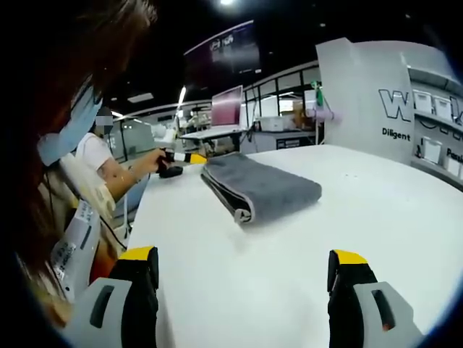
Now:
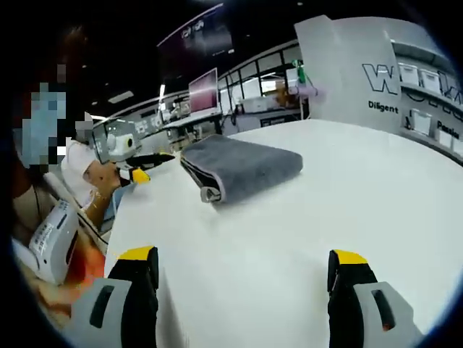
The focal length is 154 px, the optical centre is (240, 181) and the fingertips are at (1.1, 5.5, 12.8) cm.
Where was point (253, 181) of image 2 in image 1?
[279, 207]
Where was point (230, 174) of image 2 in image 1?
[261, 198]
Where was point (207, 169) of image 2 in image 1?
[236, 190]
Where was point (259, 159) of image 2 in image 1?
[284, 186]
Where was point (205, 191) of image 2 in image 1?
[239, 213]
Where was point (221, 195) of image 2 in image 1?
[251, 217]
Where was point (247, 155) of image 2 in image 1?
[271, 180]
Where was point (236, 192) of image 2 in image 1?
[262, 214]
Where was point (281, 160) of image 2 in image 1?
[303, 189]
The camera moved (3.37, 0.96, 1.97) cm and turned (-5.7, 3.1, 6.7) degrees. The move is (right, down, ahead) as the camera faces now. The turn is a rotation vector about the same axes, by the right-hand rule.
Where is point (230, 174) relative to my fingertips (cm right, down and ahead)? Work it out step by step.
Match in image 1: (261, 198)
Lens distortion: small
With the camera's turn undone = (261, 198) rotated by (5.7, -3.1, -6.7) degrees = (253, 181)
Disparity in x = 253 − 230 = 23 px
Pixels from centre = 253 − 240 = 13 px
Depth = (focal length × move right − pixels from centre × move ahead) ÷ disparity = (154 × 3.37 − 13 × 1.97) ÷ 23 = (518.98 − 25.61) ÷ 23 = 493.37 ÷ 23 = 21.5 cm
Right of the camera = (x − centre x) × depth ÷ focal length = (230 − 240) × 21.5 ÷ 154 = -1.4 cm
Down from the camera = (y − centre y) × depth ÷ focal length = (174 − 181) × 21.5 ÷ 154 = -1.0 cm
Offset = (right, down, depth) − fingertips = (-1.4, -1.0, 21.5) − (1.1, 5.5, 12.8) = (-2.5, -6.5, 8.7) cm
Would closing now pinch that exact spot? no
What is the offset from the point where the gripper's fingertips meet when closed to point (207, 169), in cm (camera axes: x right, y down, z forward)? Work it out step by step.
Match in image 1: (236, 190)
Lens distortion: small
With the camera's turn undone = (236, 190) rotated by (5.7, -3.1, -6.7) degrees = (228, 176)
Disparity in x = 228 − 207 = 21 px
Pixels from centre = 228 − 240 = -12 px
Depth = (focal length × move right − pixels from centre × move ahead) ÷ disparity = (154 × 3.37 − (-12) × 1.97) ÷ 21 = (518.98 − (-23.64)) ÷ 21 = 542.62 ÷ 21 = 25.8 cm
Right of the camera = (x − centre x) × depth ÷ focal length = (207 − 240) × 25.8 ÷ 154 = -5.5 cm
Down from the camera = (y − centre y) × depth ÷ focal length = (169 − 181) × 25.8 ÷ 154 = -2.0 cm
Offset = (right, down, depth) − fingertips = (-5.5, -2.0, 25.8) − (1.1, 5.5, 12.8) = (-6.6, -7.5, 13.0) cm
Would closing now pinch that exact spot? no
